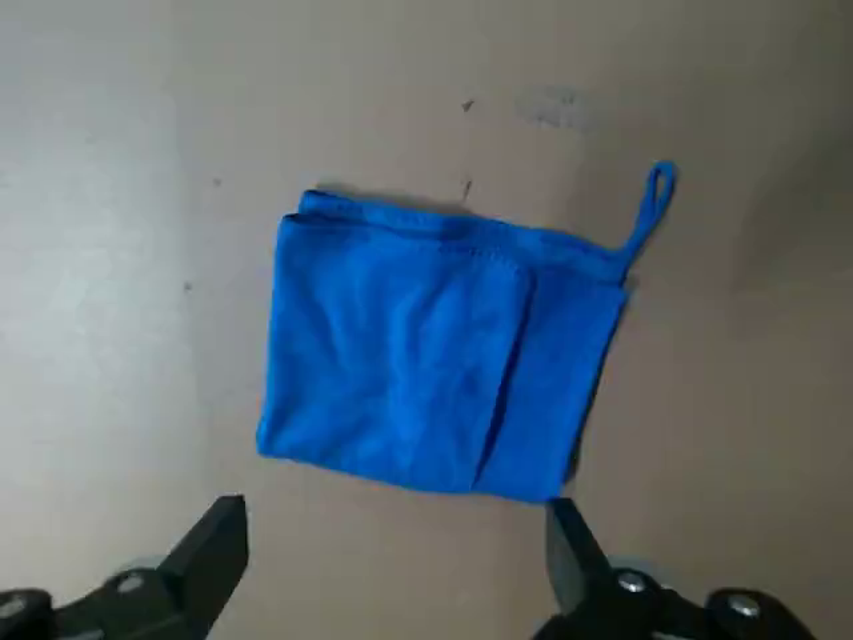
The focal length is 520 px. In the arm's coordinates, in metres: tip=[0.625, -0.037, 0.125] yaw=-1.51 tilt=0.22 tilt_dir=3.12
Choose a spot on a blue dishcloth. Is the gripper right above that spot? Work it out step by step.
Blue dishcloth: at (440, 340)
Going straight down, the gripper lands at: (415, 358)
Offset right in the picture: about 0.013 m
Offset up in the picture: about 0.009 m
Picture right, in the arm's axes = (cos(yaw), sin(yaw)) = (cos(-1.51), sin(-1.51)) = (0.061, -0.998)
Picture up, in the arm's axes = (-sin(yaw), cos(yaw)) = (0.998, 0.061)
Move = offset right * picture right + offset up * picture up = 0.013 * (0.061, -0.998) + 0.009 * (0.998, 0.061) = (0.010, -0.012) m
Goal = tip + move = (0.625, -0.037) + (0.010, -0.012) = (0.635, -0.049) m
Distance to move = sqrt(0.010^2 + (-0.012)^2) = 0.016 m
Lined up (within 0.02 m)? 0.016 < 0.02, so yes
